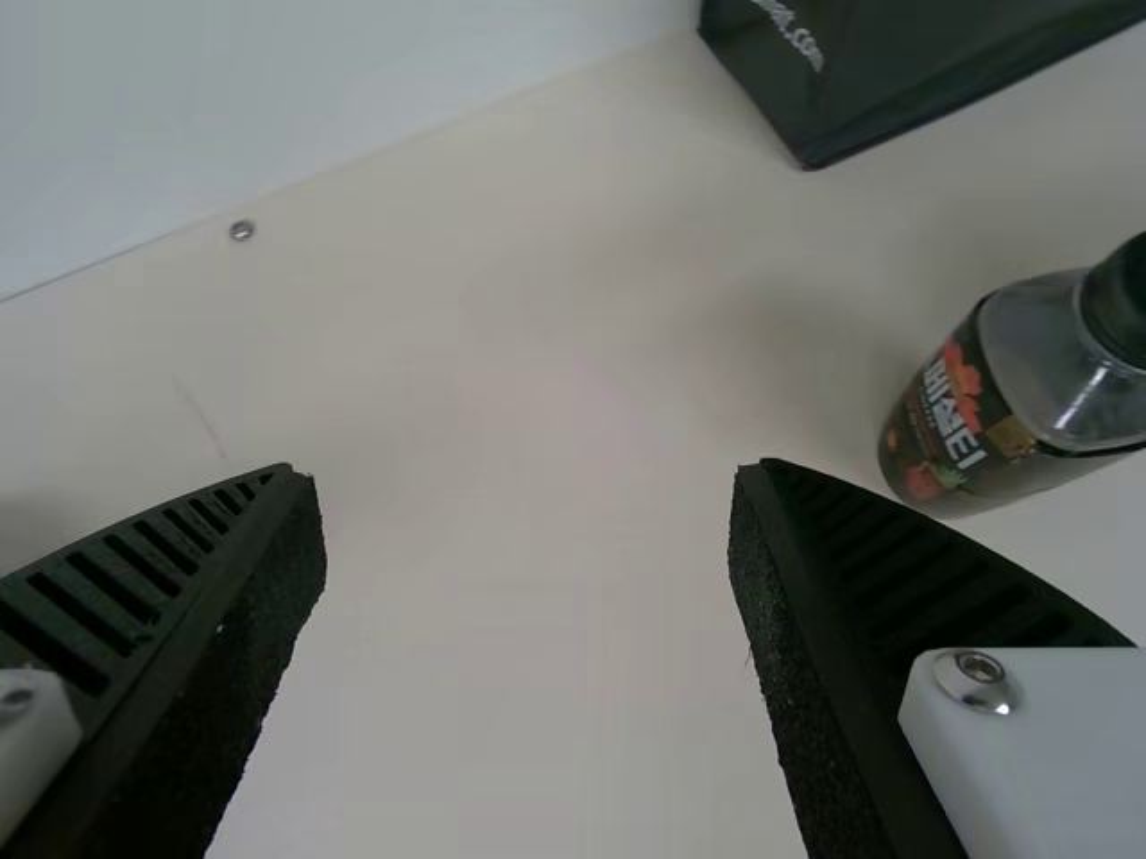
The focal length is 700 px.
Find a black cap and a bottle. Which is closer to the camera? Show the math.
Black cap: at (1112, 303), depth ≈ 20.3 cm
Bottle: at (1028, 401), depth ≈ 23.7 cm
Depths: 20.3 < 23.7
Closer to the camera: black cap
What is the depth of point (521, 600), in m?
0.333
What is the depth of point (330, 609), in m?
0.336
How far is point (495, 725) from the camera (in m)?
0.314
